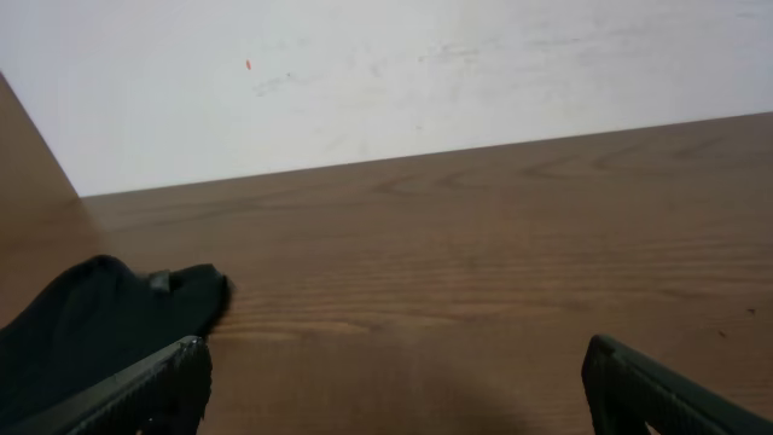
Do I correct left or right to get aligned with the black garment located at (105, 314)? Answer in JSON. Answer: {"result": "left"}
Distance from the jaw tips to the black garment along the approach axis, in inches? Answer in JSON. Answer: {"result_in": 7.4}
